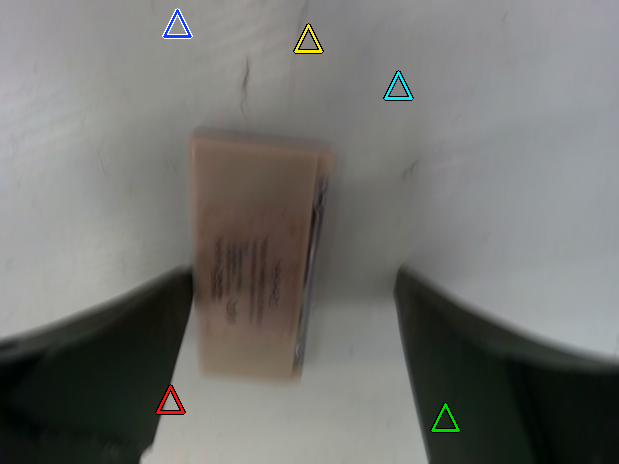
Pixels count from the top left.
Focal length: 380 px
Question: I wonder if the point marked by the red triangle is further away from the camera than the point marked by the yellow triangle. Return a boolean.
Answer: True

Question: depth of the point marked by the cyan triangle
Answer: The camera is 114 mm from the point marked by the cyan triangle.

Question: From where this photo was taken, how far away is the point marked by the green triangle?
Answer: Close to 97 mm.

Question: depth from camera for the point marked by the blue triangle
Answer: Maybe 107 mm.

